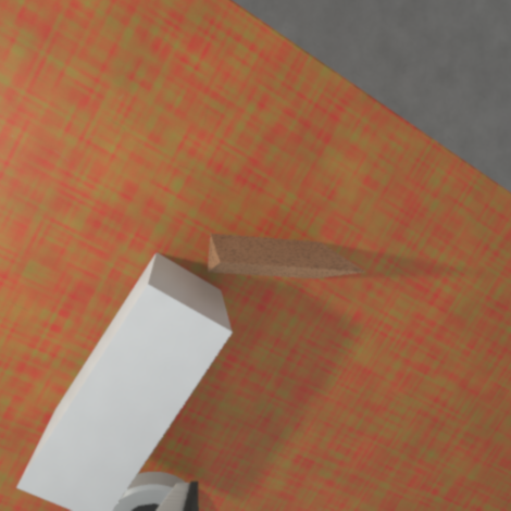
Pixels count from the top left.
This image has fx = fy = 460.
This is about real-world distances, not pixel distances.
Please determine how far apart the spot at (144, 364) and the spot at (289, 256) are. 12.4 centimetres
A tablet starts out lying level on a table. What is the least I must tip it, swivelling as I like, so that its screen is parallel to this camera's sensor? 15°
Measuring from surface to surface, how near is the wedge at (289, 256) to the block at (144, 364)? 0.8 centimetres
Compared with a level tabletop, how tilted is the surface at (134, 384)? 0°
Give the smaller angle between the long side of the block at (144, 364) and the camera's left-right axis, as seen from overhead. 56°
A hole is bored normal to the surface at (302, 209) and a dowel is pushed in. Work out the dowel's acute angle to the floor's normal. 0°
